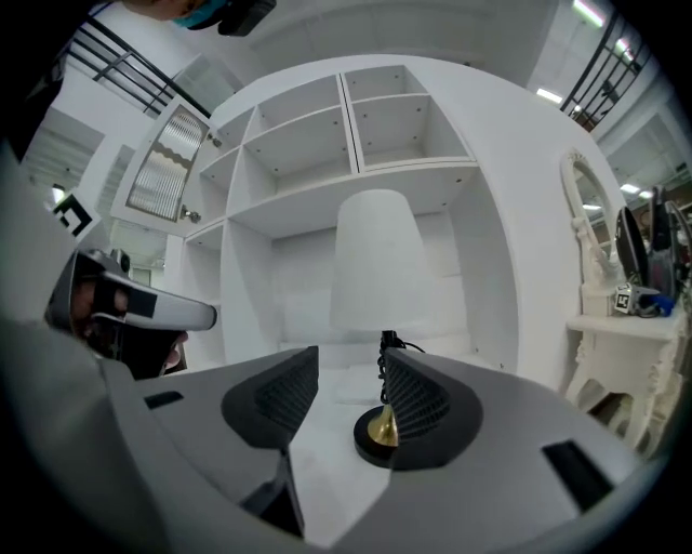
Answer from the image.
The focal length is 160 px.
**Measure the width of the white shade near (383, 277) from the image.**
11.9 cm.

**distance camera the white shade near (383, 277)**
18.1 cm.

